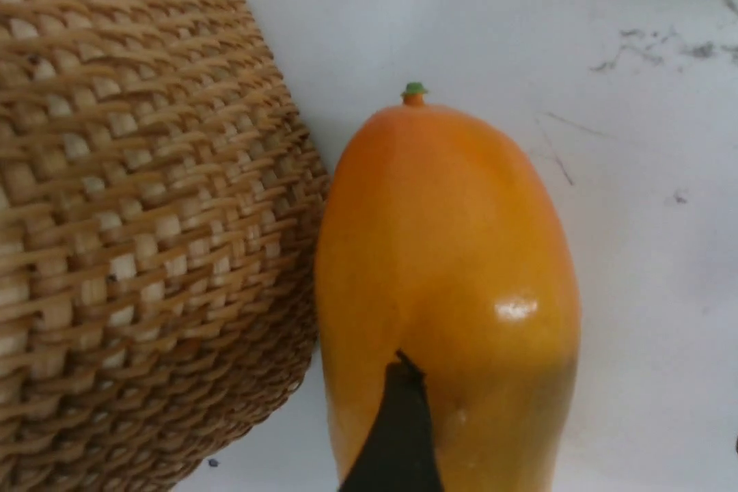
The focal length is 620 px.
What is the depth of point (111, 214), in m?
0.105
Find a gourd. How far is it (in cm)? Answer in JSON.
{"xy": [446, 289], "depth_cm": 11.5}
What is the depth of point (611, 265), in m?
0.160
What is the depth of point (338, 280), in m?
0.131
